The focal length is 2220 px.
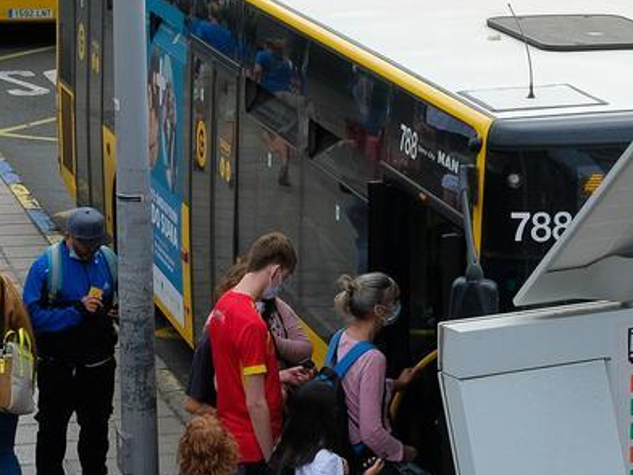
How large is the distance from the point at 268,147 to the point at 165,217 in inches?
96.1

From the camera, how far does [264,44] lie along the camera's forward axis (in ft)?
36.6

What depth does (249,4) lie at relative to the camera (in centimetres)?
1149

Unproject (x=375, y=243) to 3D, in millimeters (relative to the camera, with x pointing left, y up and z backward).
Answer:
(-241, -23, -9064)

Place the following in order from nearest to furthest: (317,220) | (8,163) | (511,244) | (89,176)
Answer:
(511,244) → (317,220) → (89,176) → (8,163)

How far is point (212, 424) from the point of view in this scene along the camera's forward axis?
801cm

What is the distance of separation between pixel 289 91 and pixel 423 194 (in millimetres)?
2210

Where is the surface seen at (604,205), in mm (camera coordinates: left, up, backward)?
(-660, 72, -5047)

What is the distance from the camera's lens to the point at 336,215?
9.95 meters

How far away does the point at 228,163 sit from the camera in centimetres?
1184

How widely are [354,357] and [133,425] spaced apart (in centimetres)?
169

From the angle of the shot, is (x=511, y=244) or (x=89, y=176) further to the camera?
(x=89, y=176)

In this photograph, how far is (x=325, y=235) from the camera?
400 inches

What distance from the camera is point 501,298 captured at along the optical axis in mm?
7976

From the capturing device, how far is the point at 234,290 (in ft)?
31.0

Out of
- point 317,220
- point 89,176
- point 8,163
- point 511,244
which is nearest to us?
point 511,244

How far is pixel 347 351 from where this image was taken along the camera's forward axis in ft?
28.5

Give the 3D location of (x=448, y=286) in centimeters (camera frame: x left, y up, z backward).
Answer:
(-49, -18, -823)

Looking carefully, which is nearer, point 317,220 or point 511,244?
point 511,244

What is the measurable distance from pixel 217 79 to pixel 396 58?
9.23ft

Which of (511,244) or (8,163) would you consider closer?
(511,244)

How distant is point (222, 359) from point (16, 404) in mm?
1442

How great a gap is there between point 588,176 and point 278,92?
322cm
